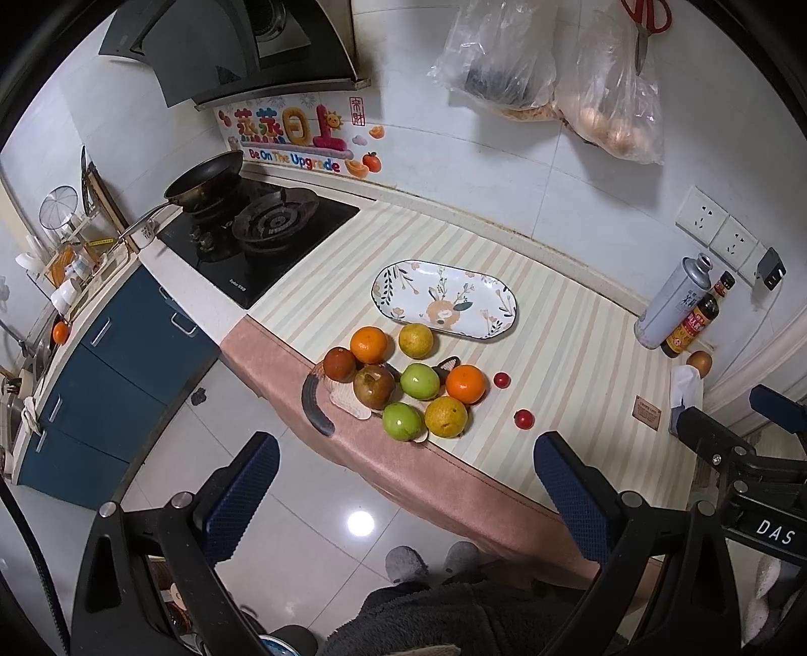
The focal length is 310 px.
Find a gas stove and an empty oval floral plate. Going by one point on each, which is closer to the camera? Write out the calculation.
Gas stove: pixel (263, 230), depth ~ 72.5 cm
Empty oval floral plate: pixel (444, 299), depth ~ 59.9 cm
Comparison: 59.9 < 72.5
Closer to the camera: empty oval floral plate
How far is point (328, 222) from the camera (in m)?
0.754
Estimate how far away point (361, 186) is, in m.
0.793
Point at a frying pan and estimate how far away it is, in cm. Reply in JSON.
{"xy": [205, 182], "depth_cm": 70.7}
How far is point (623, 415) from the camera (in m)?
0.464
